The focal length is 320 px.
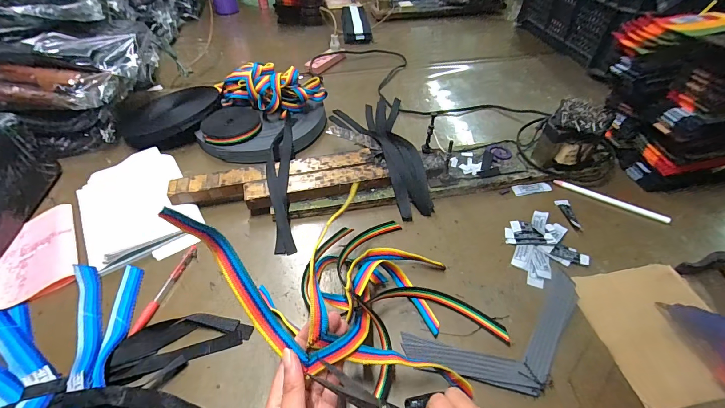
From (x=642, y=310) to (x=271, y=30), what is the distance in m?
1.536

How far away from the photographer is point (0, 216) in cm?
45.9

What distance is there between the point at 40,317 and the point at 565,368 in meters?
0.628

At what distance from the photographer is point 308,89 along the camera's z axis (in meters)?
0.645

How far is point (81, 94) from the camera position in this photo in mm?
556

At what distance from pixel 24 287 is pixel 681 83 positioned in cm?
99.6

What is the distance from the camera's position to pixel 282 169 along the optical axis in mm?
524

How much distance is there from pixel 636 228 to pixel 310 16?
1.152 metres

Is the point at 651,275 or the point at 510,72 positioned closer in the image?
the point at 651,275

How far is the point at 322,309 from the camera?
0.962 ft

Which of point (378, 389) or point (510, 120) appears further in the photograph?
point (510, 120)

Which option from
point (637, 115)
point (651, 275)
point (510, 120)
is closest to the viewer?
point (651, 275)

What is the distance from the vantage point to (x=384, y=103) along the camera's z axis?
2.485 feet

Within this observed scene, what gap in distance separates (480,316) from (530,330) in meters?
0.063

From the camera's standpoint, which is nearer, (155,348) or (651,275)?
(155,348)

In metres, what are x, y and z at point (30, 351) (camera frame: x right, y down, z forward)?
(-0.378, 0.168, 0.367)

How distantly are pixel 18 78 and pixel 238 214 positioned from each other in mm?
446

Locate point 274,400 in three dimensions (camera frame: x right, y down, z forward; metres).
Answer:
(-0.070, 0.155, 0.254)

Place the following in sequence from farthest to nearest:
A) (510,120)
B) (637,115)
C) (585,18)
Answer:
(585,18), (510,120), (637,115)

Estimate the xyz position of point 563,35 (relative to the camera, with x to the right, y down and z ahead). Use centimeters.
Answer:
(58.2, -48.6, 93.4)

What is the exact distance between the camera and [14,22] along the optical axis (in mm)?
530

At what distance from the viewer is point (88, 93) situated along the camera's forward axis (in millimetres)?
561

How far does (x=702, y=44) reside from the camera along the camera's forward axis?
1.553 ft
